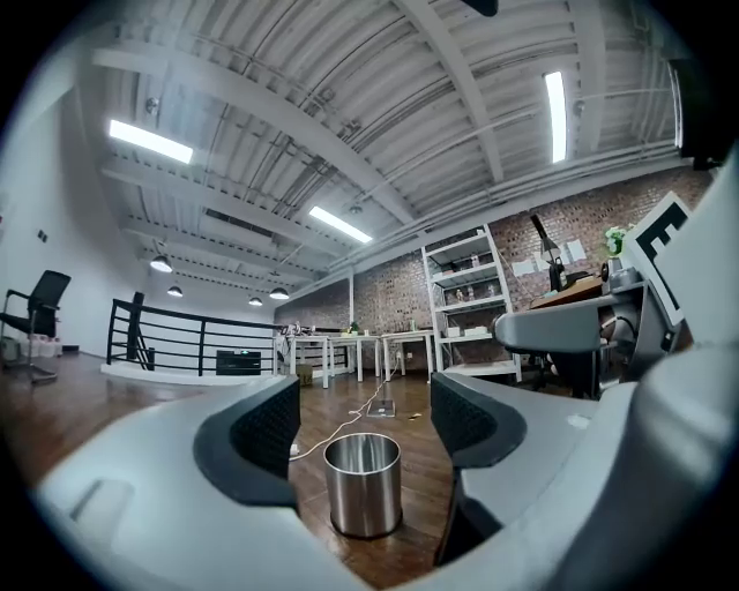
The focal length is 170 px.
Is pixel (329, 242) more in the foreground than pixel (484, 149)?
Nope.
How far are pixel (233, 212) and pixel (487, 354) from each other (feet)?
14.9 ft.
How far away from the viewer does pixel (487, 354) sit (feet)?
7.2 ft.
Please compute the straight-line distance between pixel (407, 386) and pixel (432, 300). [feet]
4.0 ft.
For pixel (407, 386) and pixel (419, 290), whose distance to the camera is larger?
Pixel (419, 290).
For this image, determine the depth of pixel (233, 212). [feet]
7.5 ft.
